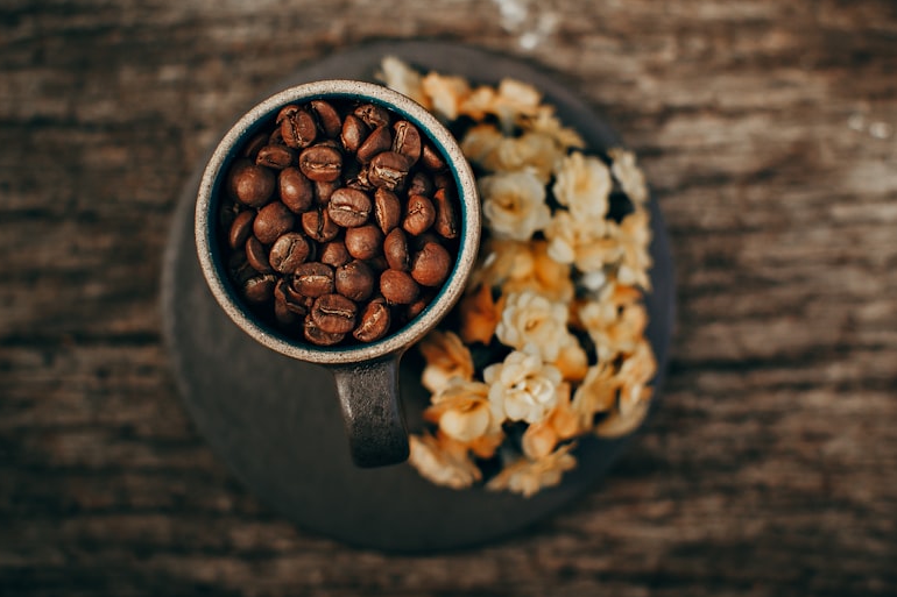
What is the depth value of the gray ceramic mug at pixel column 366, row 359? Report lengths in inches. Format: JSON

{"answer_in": 7.1}

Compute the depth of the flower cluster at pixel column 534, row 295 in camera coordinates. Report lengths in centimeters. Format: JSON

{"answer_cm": 20.7}

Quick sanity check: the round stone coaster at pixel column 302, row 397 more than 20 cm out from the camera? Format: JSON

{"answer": true}

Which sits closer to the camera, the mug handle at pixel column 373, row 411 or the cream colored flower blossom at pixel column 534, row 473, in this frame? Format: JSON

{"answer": "mug handle"}

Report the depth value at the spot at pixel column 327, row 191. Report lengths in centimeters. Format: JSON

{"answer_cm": 18.8}

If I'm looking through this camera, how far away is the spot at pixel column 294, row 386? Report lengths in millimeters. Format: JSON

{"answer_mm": 265}

